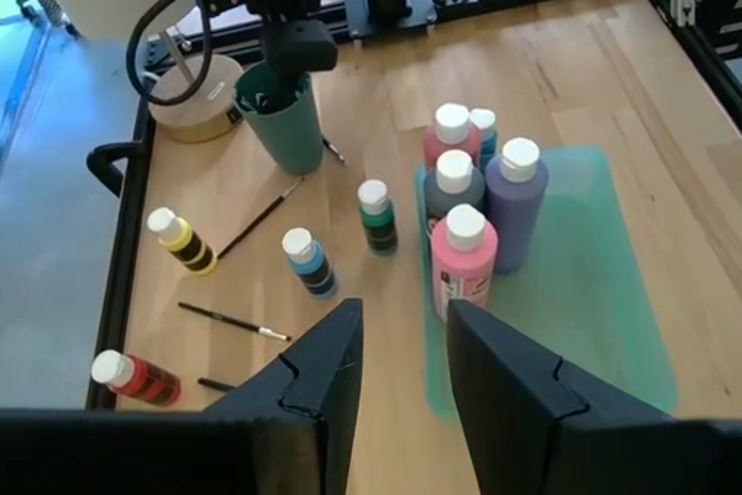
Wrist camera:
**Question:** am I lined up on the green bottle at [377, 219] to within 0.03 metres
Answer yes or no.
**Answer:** No

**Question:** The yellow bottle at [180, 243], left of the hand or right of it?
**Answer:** Left

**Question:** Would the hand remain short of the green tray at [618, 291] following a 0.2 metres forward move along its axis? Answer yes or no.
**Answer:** Yes

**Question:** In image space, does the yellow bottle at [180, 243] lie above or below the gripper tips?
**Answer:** Above

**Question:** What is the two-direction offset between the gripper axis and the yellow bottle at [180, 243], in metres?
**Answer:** Left 0.194 metres; down 0.115 metres

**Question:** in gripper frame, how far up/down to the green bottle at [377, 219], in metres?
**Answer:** Down 0.084 metres

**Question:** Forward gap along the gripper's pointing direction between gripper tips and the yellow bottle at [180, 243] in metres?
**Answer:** 0.353 metres

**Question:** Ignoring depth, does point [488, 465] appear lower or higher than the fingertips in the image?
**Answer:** Lower

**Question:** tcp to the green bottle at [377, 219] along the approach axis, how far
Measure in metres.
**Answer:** 0.335 metres

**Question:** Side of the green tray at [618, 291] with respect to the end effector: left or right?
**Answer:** Right

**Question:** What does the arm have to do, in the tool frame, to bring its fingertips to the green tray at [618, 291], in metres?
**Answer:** Right 0.237 metres; down 0.148 metres; forward 0.311 metres

